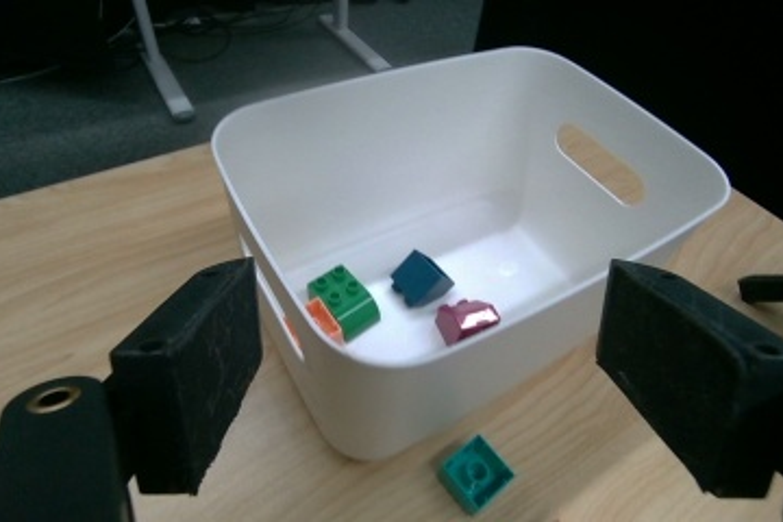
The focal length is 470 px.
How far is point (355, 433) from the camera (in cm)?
24.4
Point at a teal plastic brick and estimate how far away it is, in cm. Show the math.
Location: (473, 473)
Edge pixels: (453, 493), (498, 456)
Size in the image = √((498 - 453)² + (493 - 456)²) = 58 px
Real size ≈ 3.5 cm
Distance from the camera = focal length × real size / size in the image = 470 × 3.5 / 58 = 28.4 cm
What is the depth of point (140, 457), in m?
0.07
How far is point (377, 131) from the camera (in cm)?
32.7
